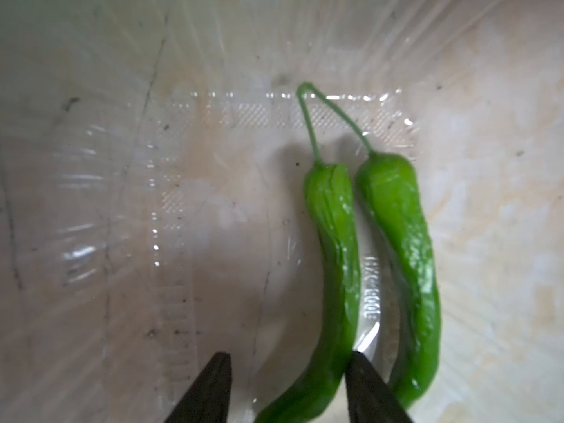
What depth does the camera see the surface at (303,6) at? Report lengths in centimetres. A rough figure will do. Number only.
10

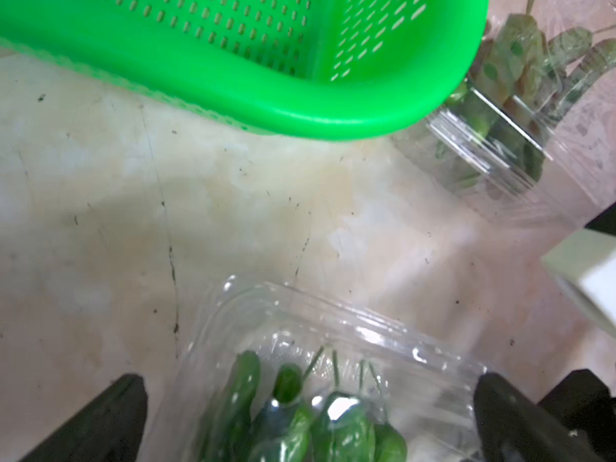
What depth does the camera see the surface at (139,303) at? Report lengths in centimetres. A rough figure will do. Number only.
15

